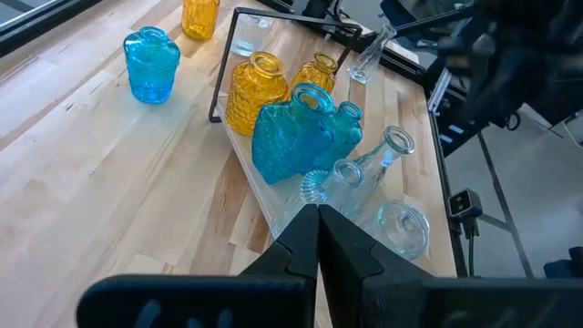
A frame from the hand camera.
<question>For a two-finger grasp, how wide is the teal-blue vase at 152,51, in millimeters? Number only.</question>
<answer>66</answer>
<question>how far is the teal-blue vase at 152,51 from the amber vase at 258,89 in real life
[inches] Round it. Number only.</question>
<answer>6</answer>
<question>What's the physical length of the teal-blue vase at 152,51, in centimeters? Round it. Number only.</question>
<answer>10</answer>
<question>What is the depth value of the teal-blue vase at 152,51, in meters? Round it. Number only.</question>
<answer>0.38</answer>
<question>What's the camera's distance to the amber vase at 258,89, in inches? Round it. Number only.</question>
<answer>14</answer>
